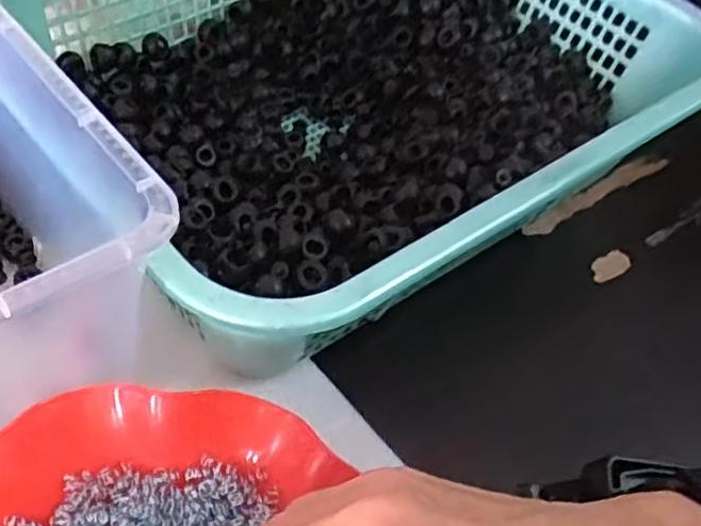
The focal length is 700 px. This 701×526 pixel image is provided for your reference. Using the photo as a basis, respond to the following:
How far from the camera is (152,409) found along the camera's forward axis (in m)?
0.290

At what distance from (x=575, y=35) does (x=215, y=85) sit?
0.246 meters

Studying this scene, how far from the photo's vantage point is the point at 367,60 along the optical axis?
1.748 ft

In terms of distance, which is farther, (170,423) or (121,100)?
(121,100)

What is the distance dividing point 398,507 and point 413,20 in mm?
433

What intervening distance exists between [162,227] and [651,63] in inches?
14.54

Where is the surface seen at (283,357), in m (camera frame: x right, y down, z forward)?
(-0.036, 0.050, 0.360)

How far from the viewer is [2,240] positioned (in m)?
0.396

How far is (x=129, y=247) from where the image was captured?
0.777 feet

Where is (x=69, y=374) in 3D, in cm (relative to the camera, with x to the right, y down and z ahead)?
(-14.9, 5.8, 34.9)

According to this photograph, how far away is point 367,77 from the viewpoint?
0.529 meters

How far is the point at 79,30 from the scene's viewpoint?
44.9 centimetres

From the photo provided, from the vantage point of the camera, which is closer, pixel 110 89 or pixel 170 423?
pixel 170 423

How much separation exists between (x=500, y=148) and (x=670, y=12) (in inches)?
5.22

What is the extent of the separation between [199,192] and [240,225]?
48 millimetres

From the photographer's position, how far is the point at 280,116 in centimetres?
50.7

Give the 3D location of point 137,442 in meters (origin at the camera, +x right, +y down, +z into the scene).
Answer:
(-0.094, 0.079, 0.290)

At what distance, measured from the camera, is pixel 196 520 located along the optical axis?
11.06 inches

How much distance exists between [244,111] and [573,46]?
0.749 ft

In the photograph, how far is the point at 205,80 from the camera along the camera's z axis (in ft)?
1.622
